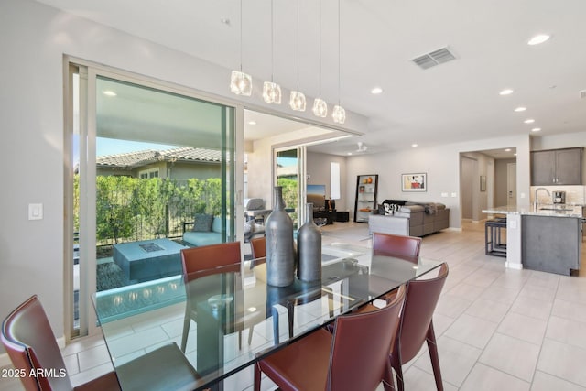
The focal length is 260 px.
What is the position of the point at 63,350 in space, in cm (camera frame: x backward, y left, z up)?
(-209, 181, -122)

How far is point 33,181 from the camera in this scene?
1.99 metres

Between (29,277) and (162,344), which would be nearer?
(162,344)

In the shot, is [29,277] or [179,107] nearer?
[29,277]

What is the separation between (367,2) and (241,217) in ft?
7.97

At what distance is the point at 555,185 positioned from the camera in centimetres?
666

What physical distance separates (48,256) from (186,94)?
188 centimetres

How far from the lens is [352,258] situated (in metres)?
2.33

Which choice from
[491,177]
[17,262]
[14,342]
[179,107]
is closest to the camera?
[14,342]

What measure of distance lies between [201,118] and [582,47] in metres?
3.94

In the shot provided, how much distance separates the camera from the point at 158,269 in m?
2.72

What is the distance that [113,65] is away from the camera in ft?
7.61

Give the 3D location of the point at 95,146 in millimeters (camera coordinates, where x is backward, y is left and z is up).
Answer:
(-2309, 1720, 423)

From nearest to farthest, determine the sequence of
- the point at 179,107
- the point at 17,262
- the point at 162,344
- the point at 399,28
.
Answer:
the point at 162,344 < the point at 17,262 < the point at 399,28 < the point at 179,107

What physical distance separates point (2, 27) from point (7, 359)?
93.7 inches

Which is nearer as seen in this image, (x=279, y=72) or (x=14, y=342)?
(x=14, y=342)

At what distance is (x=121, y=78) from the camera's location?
242 cm

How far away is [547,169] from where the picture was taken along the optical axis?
263 inches

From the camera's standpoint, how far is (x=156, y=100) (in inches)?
105

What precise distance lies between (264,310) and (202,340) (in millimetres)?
316

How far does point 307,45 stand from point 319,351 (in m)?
2.56

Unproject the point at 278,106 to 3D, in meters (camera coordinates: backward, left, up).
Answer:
(-3.59, 0.19, 1.20)

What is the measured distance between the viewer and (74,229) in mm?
2236
